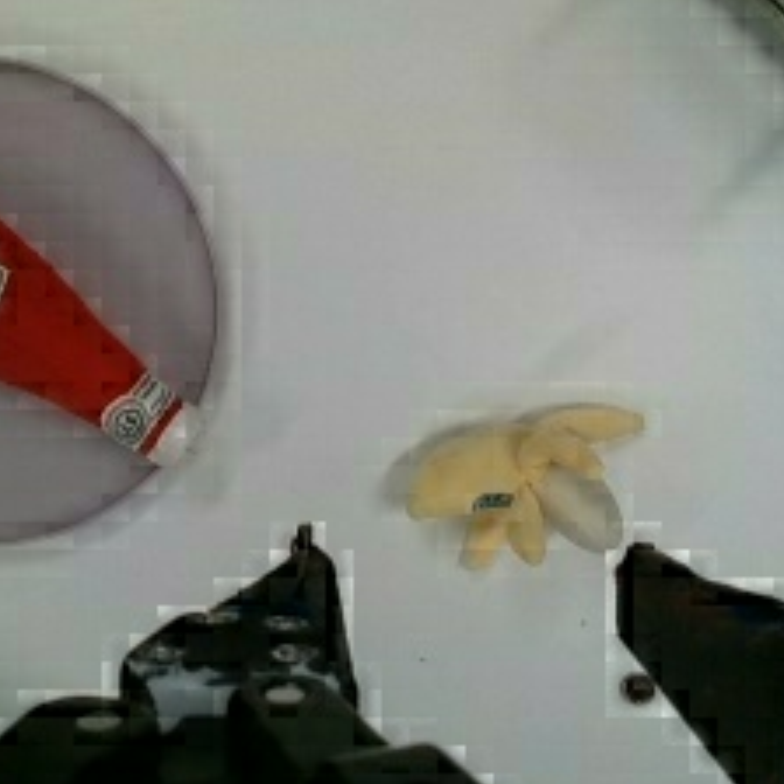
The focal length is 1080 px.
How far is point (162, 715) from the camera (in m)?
0.114
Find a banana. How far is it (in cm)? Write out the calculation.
Pixel: (526, 481)
Edge pixels: (508, 418), (540, 562)
Apparent size = √((540 - 508)² + (562 - 418)²) = 148 px
True size ≈ 7.8 cm
Depth = focal length · true size / apparent size = 1080 · 7.8 / 148 = 56.9 cm
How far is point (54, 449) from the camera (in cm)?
56.1
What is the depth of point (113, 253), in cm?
55.4
